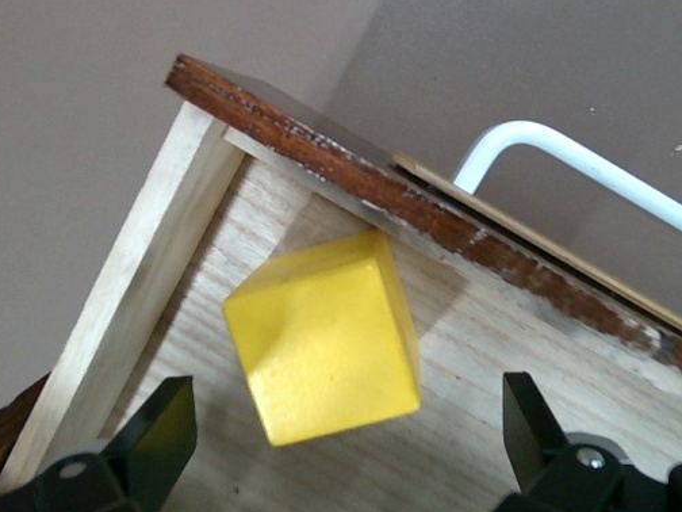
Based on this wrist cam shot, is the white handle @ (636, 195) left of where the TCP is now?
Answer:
No
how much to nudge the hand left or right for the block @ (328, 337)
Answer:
Close to 5 mm left.
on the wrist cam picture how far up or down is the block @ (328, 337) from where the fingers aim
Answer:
About 20 mm up.
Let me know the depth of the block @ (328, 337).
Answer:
Maybe 150 mm.
